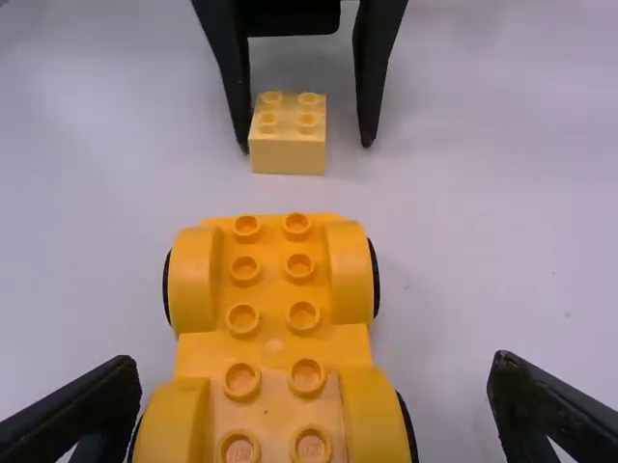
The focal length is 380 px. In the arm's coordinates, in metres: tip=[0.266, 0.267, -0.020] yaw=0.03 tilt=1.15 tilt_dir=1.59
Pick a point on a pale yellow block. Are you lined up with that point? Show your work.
Pale yellow block: at (288, 153)
Spot straight below the gripper: (312, 374)
Offset right in the picture ≈ -0.010 m
Offset up in the picture ≈ 0.097 m
Picture right, in the arm's axes = (cos(yaw), sin(yaw)) = (cos(0.03), sin(0.03)) = (1.000, 0.030)
Picture up, in the arm's axes = (-sin(yaw), cos(yaw)) = (-0.030, 1.000)
Move = offset right * picture right + offset up * picture up = -0.010 * (1.000, 0.030) + 0.097 * (-0.030, 1.000) = (-0.013, 0.097) m
New position = tip + move = (0.266, 0.267) + (-0.013, 0.097) = (0.253, 0.364) m
Length of the move = sqrt((-0.013)^2 + 0.097^2) = 0.098 m
Lined up (within 0.02 m)? 0.098 >= 0.02, so no
